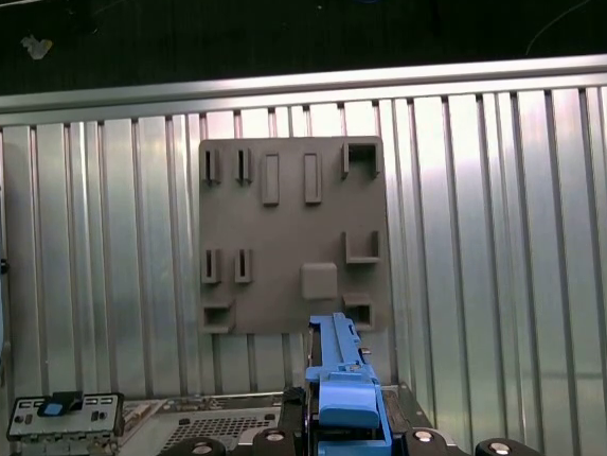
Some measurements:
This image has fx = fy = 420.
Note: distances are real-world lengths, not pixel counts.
- How far is the spot at pixel (516, 146) away from the spot at pixel (461, 14)? Use a full sentence.
- The real-world distance between the spot at pixel (516, 146) and the spot at pixel (461, 14) is approximately 103.2 cm.
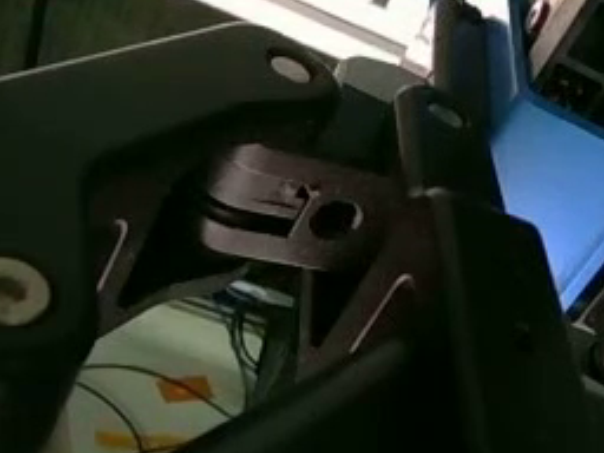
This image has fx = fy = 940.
- How far is the spot at pixel (437, 149) away from the spot at pixel (258, 310)? Use a full sentence.
- The real-world distance between the spot at pixel (437, 149) and the spot at pixel (258, 310) is approximately 133.8 cm.
